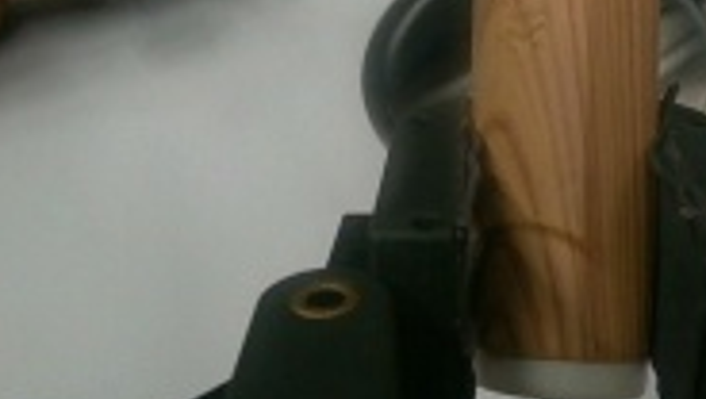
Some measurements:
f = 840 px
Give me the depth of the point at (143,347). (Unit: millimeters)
I'd estimate 291 millimeters.
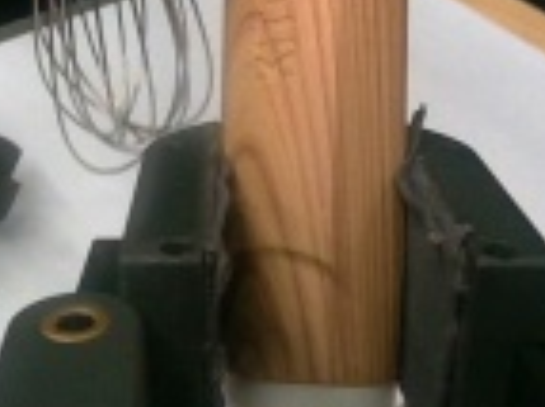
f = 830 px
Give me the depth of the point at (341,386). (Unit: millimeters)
I'd estimate 95 millimeters.
